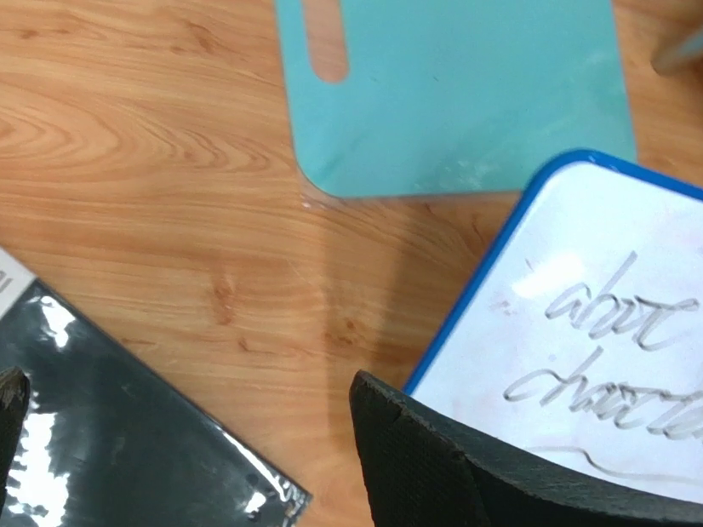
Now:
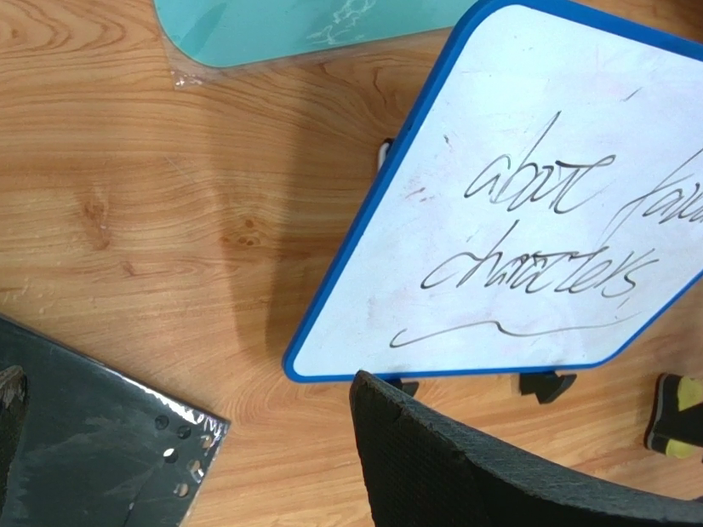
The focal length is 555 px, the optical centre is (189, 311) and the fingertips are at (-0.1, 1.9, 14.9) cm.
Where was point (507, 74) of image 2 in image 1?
[582, 216]
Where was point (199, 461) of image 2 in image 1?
[279, 526]
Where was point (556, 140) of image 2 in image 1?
[633, 278]
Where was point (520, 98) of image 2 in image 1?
[595, 237]
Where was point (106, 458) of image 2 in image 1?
[198, 503]
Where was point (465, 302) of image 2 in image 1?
[551, 423]
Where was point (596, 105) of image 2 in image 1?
[671, 253]
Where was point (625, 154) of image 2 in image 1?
out of view
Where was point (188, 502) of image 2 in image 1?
out of view
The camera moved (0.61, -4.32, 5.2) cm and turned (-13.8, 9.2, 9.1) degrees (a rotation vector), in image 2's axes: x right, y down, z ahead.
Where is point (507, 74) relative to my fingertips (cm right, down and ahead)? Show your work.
In image 1: (582, 216)
Lens distortion: small
Corrected for the turn = (582, 216) rotated by (13.8, -9.2, -9.1) degrees = (457, 31)
Disparity in x = 457 - 507 = -50 px
Pixels from centre = 457 - 189 = 268 px
Depth = (focal length * move right - pixels from centre * move ahead) / disparity = (555 * 0.61 - 268 * 5.2) / (-50) = (338.55 - 1393.6) / (-50) = -1055.05 / (-50) = 21.1 cm
Right of the camera ~ 12.3 cm
Down from the camera ~ -9.1 cm
Offset = (right, down, depth) - fingertips = (12.3, -9.1, 21.1) - (-0.1, 1.9, 14.9) = (12.4, -11.0, 6.2) cm
Would closing now pinch that exact spot? no
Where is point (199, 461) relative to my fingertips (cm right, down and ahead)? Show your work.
In image 1: (279, 526)
Lens distortion: small
Corrected for the turn = (279, 526) rotated by (13.8, -9.2, -9.1) degrees = (207, 372)
Disparity in y = 372 - 461 = -89 px
Pixels from centre = 372 - 311 = 61 px
Depth = (focal length * move down - pixels from centre * move ahead) / disparity = (555 * (-4.32) - 61 * 5.2) / (-89) = (-2397.6 - 317.2) / (-89) = -2714.8 / (-89) = 30.5 cm
Right of the camera = (x - centre x) * depth / focal length = (199 - 189) * 30.5 / 555 = 0.5 cm
Down from the camera = (y - centre y) * depth / focal length = (461 - 311) * 30.5 / 555 = 8.2 cm
Offset = (right, down, depth) - fingertips = (0.5, 8.2, 30.5) - (-0.1, 1.9, 14.9) = (0.6, 6.3, 15.6) cm
Would closing now pinch that exact spot? no
